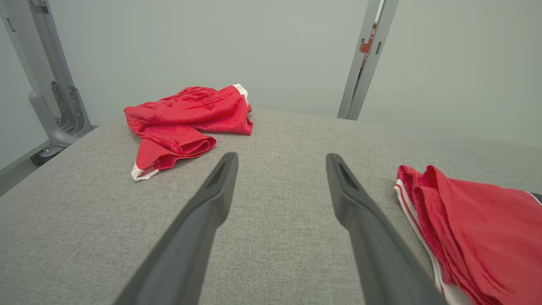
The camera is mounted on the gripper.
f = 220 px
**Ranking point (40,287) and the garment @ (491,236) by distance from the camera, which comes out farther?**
The garment @ (491,236)

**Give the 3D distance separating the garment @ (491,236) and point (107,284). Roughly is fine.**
Roughly 33cm

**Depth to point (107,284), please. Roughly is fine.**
Roughly 17cm

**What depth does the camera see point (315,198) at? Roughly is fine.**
Roughly 25cm

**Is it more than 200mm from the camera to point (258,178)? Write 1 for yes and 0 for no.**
1

